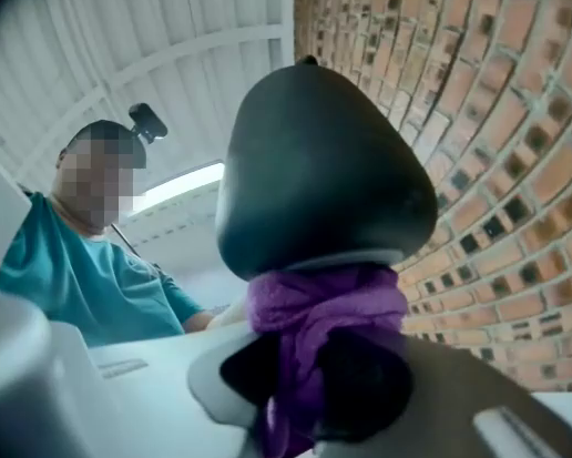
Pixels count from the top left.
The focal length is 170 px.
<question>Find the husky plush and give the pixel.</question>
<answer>not found</answer>
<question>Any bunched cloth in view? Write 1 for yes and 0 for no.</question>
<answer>1</answer>
